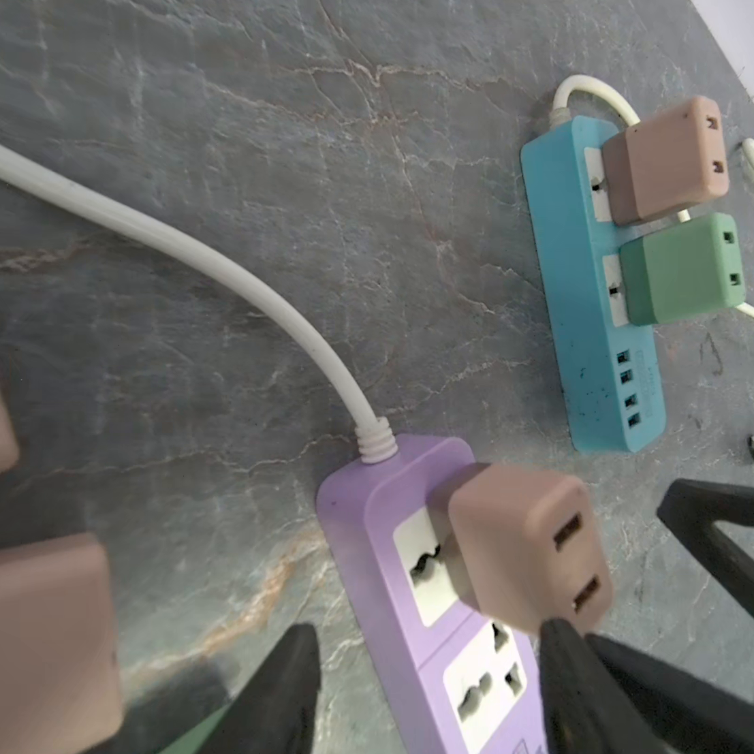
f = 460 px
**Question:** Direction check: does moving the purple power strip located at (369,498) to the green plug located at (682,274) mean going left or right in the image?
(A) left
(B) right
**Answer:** (B) right

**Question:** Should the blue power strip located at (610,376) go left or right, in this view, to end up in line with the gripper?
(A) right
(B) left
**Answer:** (B) left

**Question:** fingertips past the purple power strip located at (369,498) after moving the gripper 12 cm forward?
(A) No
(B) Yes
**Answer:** (B) Yes

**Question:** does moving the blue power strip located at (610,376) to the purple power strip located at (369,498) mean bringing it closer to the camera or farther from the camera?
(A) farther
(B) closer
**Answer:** (B) closer

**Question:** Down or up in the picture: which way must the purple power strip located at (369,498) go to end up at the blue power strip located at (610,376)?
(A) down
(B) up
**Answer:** (B) up

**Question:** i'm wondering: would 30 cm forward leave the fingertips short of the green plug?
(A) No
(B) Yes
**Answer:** (A) No

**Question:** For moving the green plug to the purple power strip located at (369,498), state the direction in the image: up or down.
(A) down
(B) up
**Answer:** (A) down

